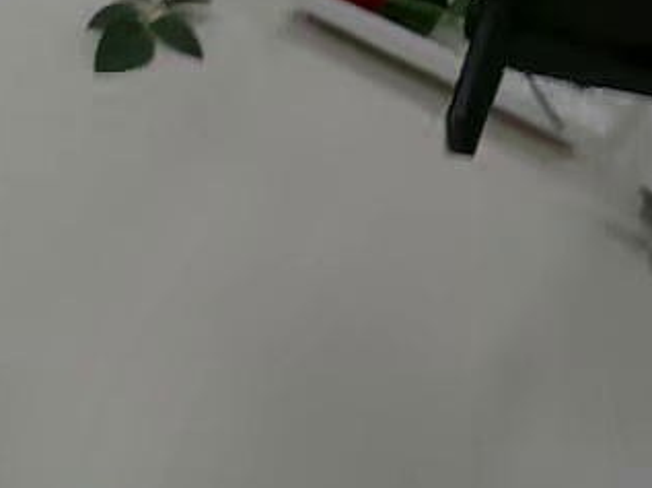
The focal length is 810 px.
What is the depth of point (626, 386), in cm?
55.0
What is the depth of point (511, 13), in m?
0.289
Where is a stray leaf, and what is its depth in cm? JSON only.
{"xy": [173, 31], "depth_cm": 68.5}
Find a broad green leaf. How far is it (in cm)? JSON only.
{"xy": [107, 13], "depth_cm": 66.8}
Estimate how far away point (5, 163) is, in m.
0.510
